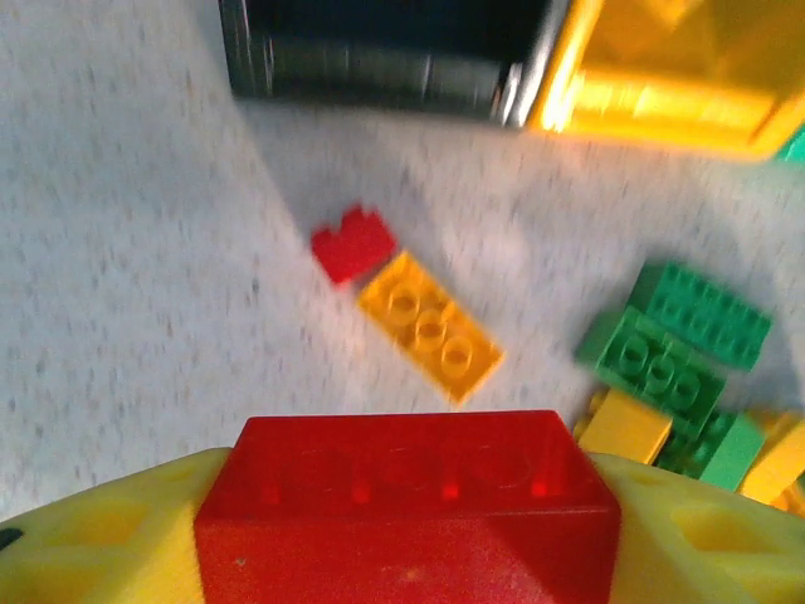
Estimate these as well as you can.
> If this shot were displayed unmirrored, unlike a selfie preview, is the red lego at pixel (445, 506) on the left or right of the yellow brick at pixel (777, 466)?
left
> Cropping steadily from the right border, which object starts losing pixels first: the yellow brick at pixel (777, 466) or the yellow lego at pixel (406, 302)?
the yellow brick
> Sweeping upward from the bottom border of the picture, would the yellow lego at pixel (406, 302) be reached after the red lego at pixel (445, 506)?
yes
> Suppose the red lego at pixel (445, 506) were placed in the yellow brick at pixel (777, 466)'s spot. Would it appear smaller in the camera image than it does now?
yes
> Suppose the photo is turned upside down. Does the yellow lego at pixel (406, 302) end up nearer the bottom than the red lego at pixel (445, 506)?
yes
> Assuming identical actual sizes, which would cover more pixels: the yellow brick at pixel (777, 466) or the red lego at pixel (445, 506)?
the red lego
